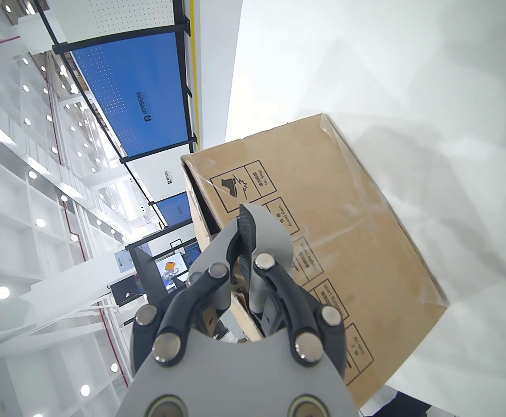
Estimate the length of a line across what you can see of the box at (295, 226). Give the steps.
Physical span: about 24.0 cm
Endpoints: (235, 140), (396, 369)
Apparent span = sqrt((396 - 235)^2 + (369 - 140)^2) = 280 px
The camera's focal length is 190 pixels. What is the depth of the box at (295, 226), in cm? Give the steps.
Depth = focal length * physical span / apparent span = 190 * 24.0 / 280 = 16.3 cm
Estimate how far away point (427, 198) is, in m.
0.156
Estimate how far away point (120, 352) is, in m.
4.105
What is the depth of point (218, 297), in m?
0.082
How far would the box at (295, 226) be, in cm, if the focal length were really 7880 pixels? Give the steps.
Depth = focal length * physical span / apparent span = 7880 * 24.0 / 280 = 675.4 cm
